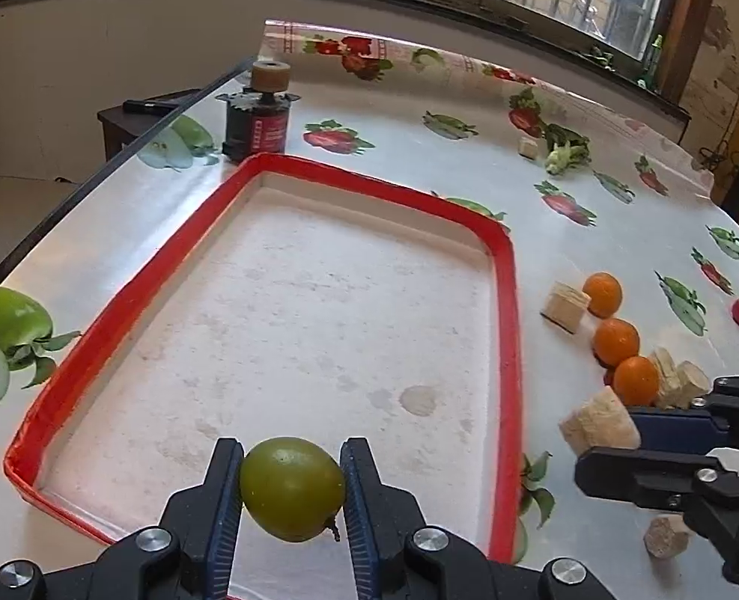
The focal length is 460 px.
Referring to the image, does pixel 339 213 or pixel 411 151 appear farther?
pixel 411 151

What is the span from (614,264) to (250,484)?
17.19 inches

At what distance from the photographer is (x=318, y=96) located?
1.892ft

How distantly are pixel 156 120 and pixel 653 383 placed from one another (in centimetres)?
122.9

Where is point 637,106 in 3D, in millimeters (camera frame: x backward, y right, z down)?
(-1277, 933, -655)

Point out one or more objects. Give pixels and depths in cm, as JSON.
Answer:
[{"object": "green fruit", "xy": [292, 489], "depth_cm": 10.0}, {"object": "red tray", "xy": [508, 321], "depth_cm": 27.7}, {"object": "dark jar", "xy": [257, 122], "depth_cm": 37.2}]

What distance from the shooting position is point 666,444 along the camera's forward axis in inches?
5.79

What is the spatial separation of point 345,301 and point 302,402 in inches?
3.21

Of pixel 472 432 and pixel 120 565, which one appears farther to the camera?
pixel 472 432

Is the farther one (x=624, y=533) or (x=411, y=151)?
(x=411, y=151)

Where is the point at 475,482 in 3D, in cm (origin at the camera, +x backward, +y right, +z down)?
(-21.4, 5.5, 8.9)

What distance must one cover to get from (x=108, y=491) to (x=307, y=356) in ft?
0.41

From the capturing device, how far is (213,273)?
276 mm

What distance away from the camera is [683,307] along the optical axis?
16.14 inches

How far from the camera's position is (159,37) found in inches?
48.32

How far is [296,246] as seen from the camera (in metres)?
0.31

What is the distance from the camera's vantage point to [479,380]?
265 millimetres

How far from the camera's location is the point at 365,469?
10.6 centimetres
